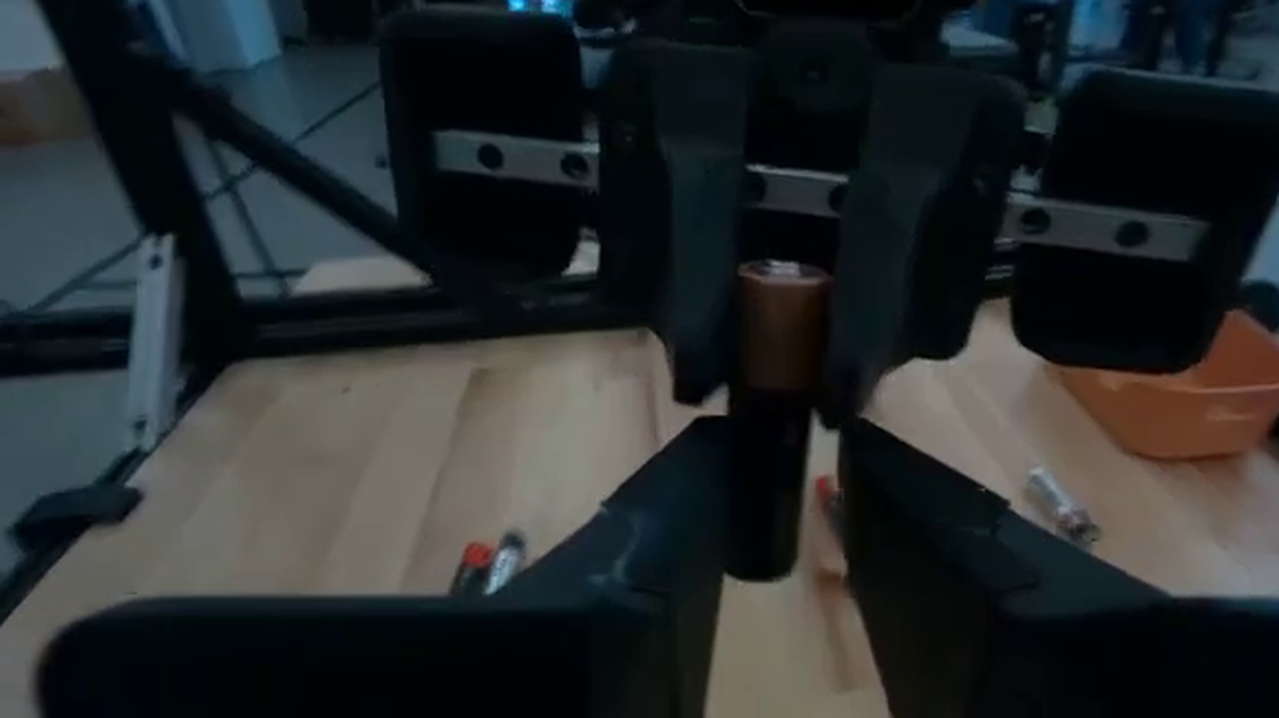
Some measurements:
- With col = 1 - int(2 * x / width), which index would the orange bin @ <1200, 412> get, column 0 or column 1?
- Column 0
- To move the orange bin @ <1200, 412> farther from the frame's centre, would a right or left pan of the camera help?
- Left
